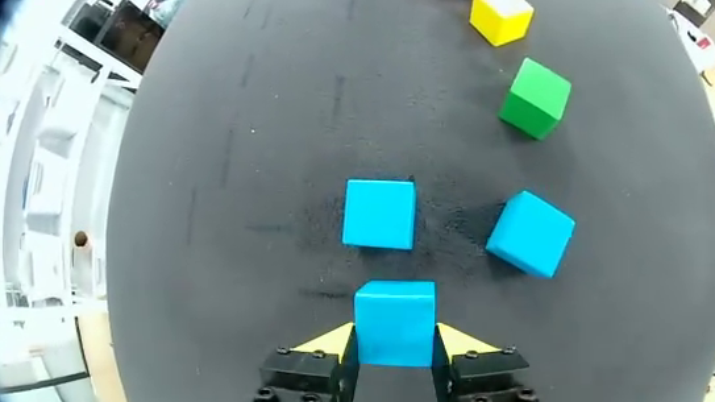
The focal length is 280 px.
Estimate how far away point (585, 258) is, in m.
0.137
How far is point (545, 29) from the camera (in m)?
0.153
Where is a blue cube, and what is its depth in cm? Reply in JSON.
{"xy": [394, 318], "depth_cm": 9.7}
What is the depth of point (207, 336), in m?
0.164
